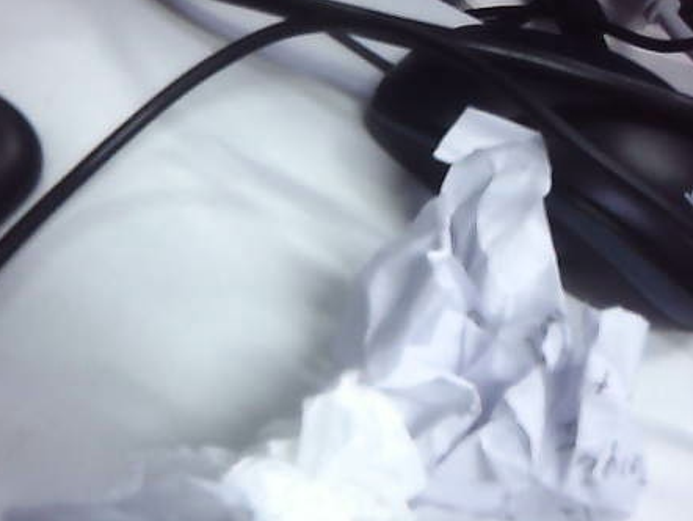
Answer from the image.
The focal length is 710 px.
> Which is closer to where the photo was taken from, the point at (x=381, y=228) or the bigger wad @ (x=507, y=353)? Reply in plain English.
Between the point at (x=381, y=228) and the bigger wad @ (x=507, y=353), the one that comes first in depth is the bigger wad @ (x=507, y=353).
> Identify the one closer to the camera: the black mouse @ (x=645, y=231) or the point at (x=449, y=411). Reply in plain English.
Looking at the black mouse @ (x=645, y=231) and the point at (x=449, y=411), what sits nearer the lens is the point at (x=449, y=411).
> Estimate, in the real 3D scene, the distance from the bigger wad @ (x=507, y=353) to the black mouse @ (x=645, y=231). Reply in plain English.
The estimated distance from the black mouse @ (x=645, y=231) to the bigger wad @ (x=507, y=353) is 0.047 m.
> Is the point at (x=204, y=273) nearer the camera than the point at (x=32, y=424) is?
no
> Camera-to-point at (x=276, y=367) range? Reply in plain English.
The depth at the point at (x=276, y=367) is 0.151 m.
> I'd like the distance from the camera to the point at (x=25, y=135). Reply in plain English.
The point at (x=25, y=135) has a depth from the camera of 0.148 m.
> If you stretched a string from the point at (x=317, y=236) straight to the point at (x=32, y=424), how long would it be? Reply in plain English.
Going straight from the point at (x=317, y=236) to the point at (x=32, y=424) covers 0.073 m.
